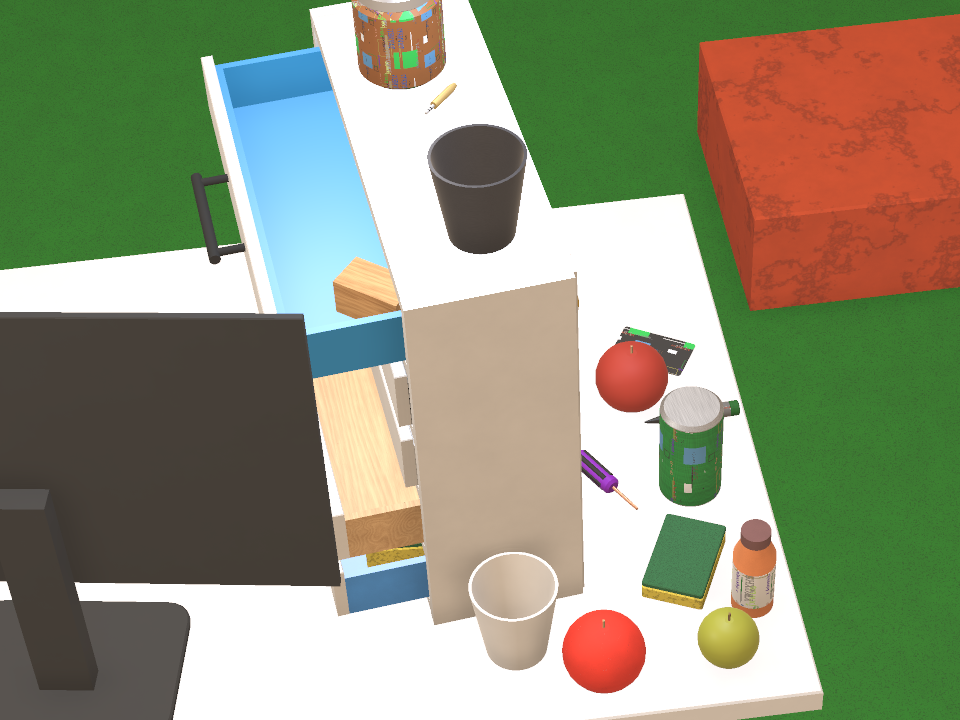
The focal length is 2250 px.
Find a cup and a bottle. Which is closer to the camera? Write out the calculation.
Cup: at (479, 185), depth ≈ 195.5 cm
Bottle: at (754, 569), depth ≈ 221.7 cm
Depths: 195.5 < 221.7
Answer: cup
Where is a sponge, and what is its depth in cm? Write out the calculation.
Pixel: (684, 561)
Opposite edges: (653, 550), (714, 571)
Apparent size = √((714 - 653)² + (571 - 550)²) = 65 px
Real size ≈ 6.6 cm
Distance from the camera = focal length · real size / apparent size = 2250 · 6.6 / 65 = 228.5 cm
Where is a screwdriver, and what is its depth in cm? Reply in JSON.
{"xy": [601, 475], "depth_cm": 239.2}
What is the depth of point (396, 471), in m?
2.297
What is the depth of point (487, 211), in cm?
197.9
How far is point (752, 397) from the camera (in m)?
3.612
